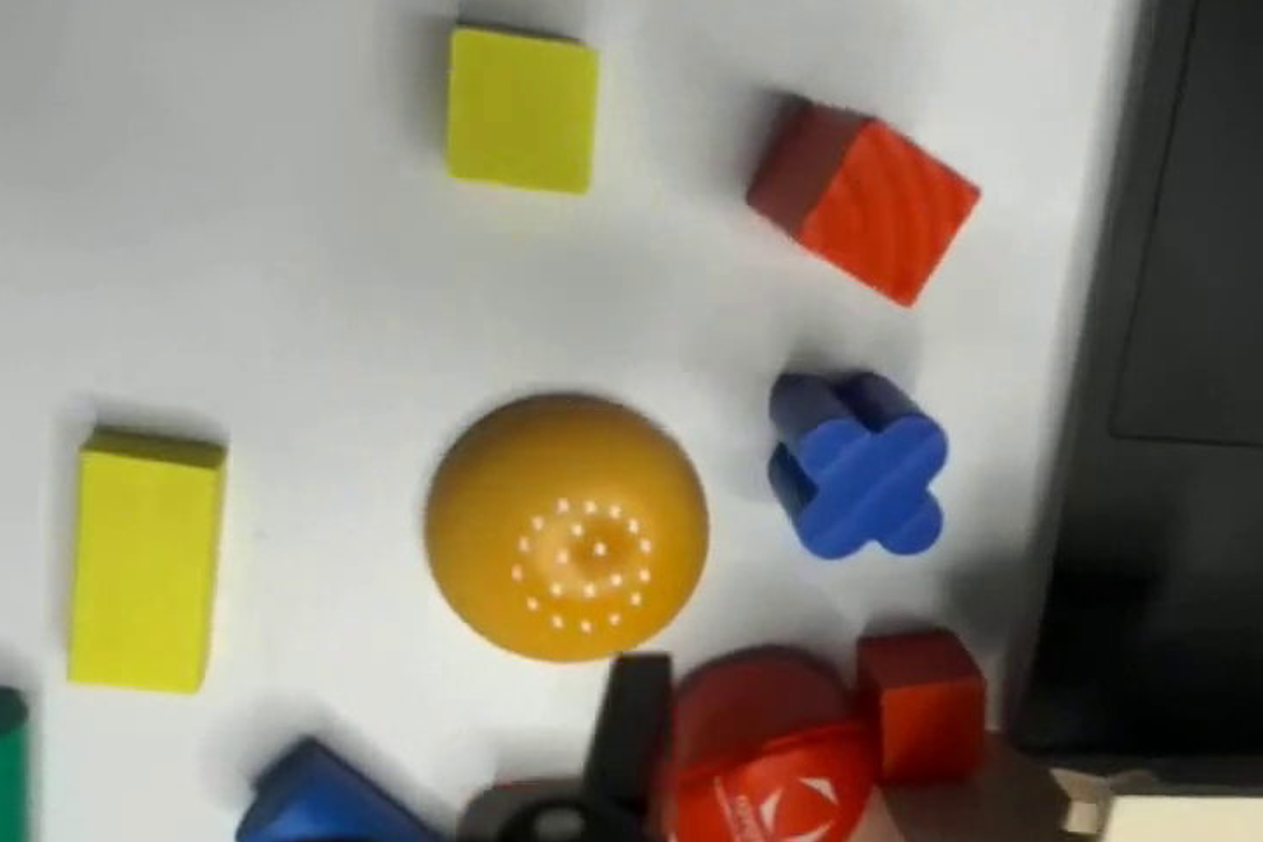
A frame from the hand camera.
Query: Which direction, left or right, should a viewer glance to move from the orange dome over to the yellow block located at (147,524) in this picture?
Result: left
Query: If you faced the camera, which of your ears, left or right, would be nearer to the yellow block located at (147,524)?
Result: right
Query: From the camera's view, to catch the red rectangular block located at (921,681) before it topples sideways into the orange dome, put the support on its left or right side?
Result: left
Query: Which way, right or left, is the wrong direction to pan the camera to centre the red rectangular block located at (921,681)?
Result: left
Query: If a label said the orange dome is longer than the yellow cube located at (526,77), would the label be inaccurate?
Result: no
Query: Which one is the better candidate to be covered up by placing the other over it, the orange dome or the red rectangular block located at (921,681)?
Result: the red rectangular block
